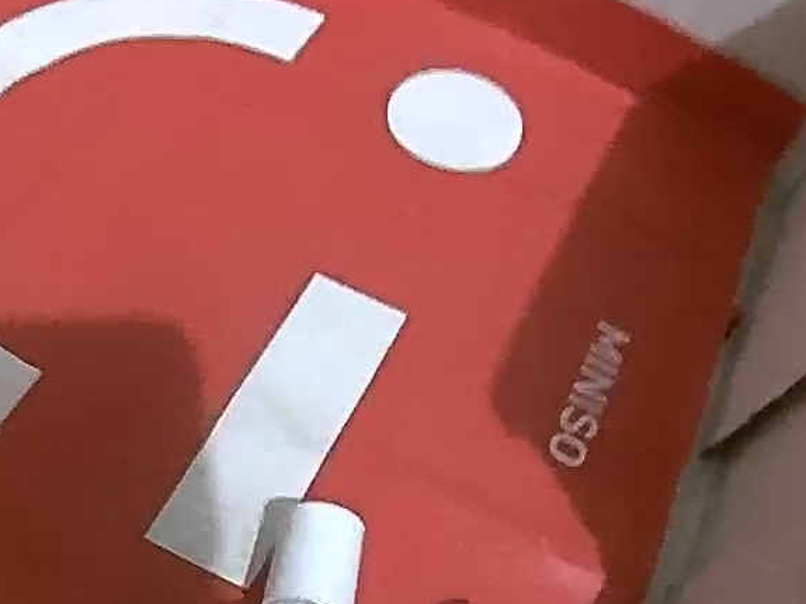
In a horizontally flipped, selfie-style version of this photo, is the white smile logo seen at column 274, row 434 on the left or right? Answer: Right.
Sorting the image centre and the white smile logo seen at column 274, row 434 by x descending, which comes first, the centre or the object? Answer: The centre.
Rotating the picture 90 degrees counterclockwise, which would sit farther right, the white cap seen at column 320, row 554 or the white smile logo seen at column 274, row 434? Answer: The white cap.
